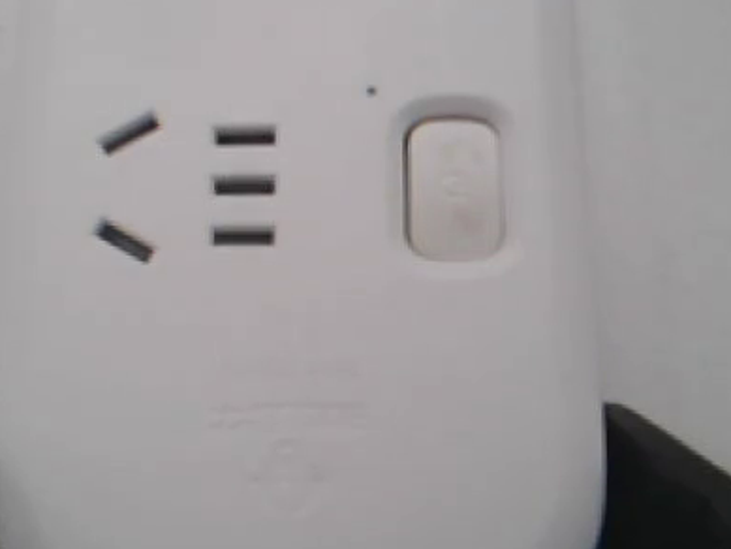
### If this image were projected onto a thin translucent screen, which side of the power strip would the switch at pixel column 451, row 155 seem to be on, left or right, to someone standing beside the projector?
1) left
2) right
2

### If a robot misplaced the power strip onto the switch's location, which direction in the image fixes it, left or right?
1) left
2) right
1

